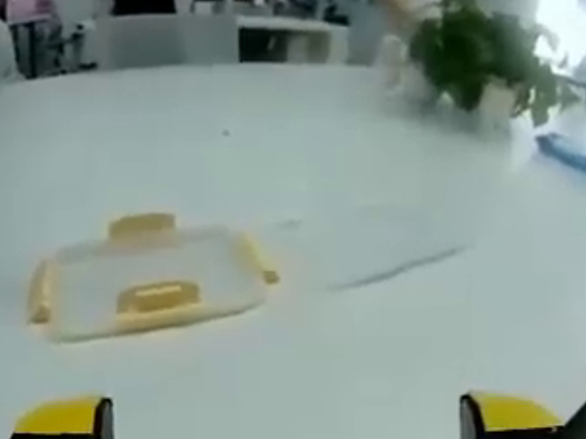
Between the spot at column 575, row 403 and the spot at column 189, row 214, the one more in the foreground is the spot at column 575, row 403.
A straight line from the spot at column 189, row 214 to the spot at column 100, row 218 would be 9.8 centimeters long.
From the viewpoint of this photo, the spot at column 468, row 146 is 72.9 centimeters away.
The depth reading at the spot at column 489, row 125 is 77.1 centimeters.
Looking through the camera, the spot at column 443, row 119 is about 87.7 centimeters away.
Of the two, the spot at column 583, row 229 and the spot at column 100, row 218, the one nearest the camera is the spot at column 100, row 218.
